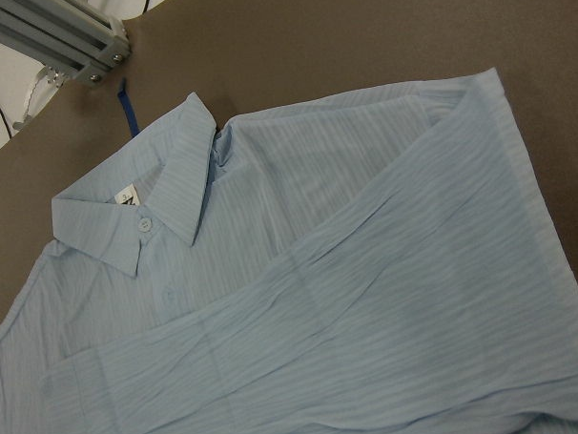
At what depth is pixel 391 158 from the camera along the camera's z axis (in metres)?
0.29

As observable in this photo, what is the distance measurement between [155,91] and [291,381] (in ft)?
0.92

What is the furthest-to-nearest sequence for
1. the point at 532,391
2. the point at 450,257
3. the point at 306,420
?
the point at 306,420
the point at 450,257
the point at 532,391

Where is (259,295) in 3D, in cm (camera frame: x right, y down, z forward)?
(-2.1, 5.7, 32.3)

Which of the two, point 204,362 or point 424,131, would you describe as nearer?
point 424,131

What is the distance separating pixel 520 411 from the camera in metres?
0.23

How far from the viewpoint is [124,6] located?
0.61 meters

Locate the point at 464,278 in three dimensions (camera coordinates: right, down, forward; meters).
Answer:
(0.103, 0.036, 0.259)

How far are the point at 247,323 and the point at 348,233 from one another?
0.10 metres

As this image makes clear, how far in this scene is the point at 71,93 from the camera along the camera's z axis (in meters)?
0.46

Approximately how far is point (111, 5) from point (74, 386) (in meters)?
0.51

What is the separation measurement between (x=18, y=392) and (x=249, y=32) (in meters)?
0.41

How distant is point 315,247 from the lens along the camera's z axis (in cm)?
30.8

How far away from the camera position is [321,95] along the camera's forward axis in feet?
1.07

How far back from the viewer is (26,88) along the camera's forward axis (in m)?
0.70

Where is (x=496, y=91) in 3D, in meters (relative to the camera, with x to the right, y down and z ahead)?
(0.120, -0.073, 0.255)

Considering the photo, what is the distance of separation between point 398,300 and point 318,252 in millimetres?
63

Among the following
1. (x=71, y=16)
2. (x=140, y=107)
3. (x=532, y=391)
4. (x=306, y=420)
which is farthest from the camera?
(x=140, y=107)

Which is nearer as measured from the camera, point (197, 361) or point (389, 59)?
point (389, 59)

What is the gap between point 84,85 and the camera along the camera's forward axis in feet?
1.48

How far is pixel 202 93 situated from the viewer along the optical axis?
38.1cm

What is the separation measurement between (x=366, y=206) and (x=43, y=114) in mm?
386

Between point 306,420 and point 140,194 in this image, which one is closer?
point 306,420
